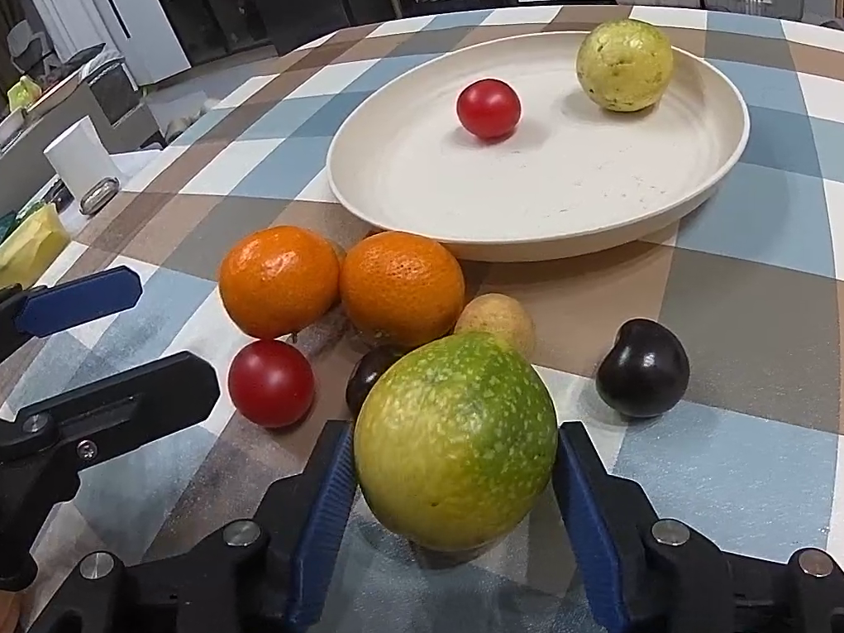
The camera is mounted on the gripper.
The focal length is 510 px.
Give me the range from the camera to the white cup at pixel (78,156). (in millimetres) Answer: The white cup at pixel (78,156) sits about 633 millimetres away.
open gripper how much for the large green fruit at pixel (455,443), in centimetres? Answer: Around 4.8 centimetres, I'd say.
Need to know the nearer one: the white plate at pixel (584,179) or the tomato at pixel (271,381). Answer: The tomato, it seems.
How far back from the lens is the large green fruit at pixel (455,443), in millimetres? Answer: The depth is 104 millimetres.
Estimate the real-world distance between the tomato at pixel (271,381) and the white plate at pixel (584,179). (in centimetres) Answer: I'd say 16.6 centimetres.
